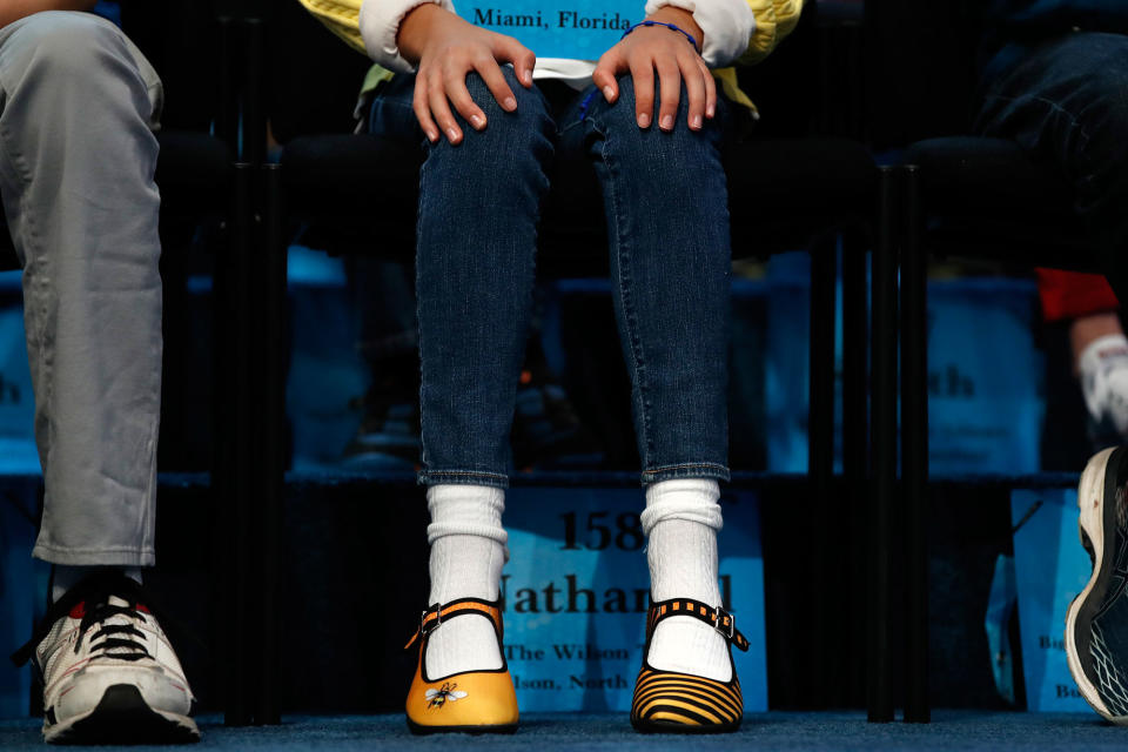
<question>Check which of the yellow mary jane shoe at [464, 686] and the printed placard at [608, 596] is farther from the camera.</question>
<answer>The printed placard.</answer>
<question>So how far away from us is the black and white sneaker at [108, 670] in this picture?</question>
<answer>137cm.</answer>
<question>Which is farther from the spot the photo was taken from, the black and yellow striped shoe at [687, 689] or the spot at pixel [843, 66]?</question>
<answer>The spot at pixel [843, 66].</answer>
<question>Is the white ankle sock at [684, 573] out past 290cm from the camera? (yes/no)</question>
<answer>No.</answer>
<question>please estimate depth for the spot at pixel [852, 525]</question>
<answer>186cm.</answer>
